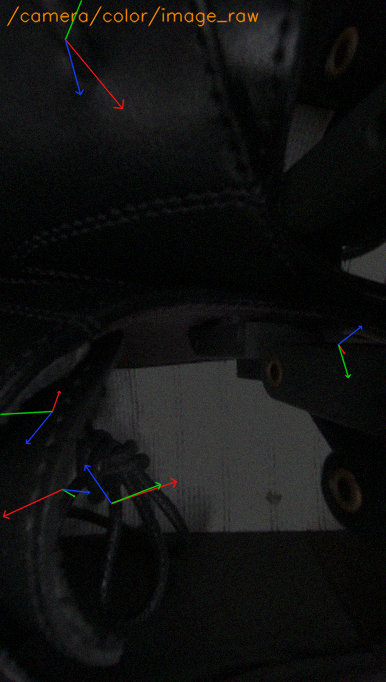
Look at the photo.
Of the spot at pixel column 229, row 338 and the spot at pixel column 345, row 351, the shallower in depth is the spot at pixel column 345, row 351.
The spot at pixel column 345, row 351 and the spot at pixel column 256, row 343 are 2.8 cm apart.
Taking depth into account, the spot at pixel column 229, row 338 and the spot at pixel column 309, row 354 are 2.7 cm apart.
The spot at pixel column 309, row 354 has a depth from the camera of 6.4 cm.
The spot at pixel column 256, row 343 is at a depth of 8.2 cm.
